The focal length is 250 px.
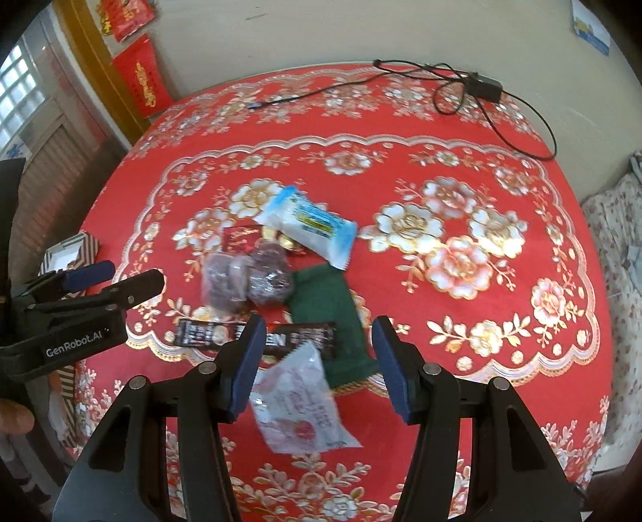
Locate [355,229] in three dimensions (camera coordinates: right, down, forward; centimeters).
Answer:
(3.0, -2.6, 19.5)

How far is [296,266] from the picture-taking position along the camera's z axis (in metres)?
0.204

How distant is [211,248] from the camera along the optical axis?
22.8cm

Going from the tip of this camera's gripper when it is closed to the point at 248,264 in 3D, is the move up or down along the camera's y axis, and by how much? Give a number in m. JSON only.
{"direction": "up", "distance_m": 0.036}

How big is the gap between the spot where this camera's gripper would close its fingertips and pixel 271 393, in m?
0.057

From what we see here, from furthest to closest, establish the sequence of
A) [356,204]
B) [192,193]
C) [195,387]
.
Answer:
[192,193] > [356,204] > [195,387]

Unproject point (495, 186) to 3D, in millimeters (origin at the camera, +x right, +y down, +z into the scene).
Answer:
(193, -83, 209)

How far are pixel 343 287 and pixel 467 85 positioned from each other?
42.6 centimetres

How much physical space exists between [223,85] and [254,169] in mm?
404

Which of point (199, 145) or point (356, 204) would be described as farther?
point (199, 145)

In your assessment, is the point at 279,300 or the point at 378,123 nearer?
the point at 279,300

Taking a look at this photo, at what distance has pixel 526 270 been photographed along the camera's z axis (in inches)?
6.49

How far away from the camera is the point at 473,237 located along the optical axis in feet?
0.620

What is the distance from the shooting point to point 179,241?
0.239m

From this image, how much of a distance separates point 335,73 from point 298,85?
0.274 feet

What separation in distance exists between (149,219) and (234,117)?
8.66 inches

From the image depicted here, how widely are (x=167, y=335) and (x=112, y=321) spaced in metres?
0.123

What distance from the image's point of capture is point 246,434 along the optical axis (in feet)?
0.484

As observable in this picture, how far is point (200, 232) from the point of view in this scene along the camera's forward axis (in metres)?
0.239

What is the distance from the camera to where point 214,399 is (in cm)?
6.6

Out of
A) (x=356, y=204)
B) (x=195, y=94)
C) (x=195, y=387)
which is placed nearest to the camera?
(x=195, y=387)

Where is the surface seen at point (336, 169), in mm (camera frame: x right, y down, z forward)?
(19, -99, 249)

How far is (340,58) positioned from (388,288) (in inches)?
20.84

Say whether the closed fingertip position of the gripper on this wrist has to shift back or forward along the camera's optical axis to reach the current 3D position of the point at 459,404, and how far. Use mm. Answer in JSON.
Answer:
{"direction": "back", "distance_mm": 73}

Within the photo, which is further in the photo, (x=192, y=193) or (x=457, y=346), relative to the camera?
(x=192, y=193)

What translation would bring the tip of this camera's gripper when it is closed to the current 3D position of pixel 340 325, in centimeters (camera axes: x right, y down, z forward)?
(1.5, 0.7, 3.9)

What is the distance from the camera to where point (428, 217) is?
20.5 centimetres
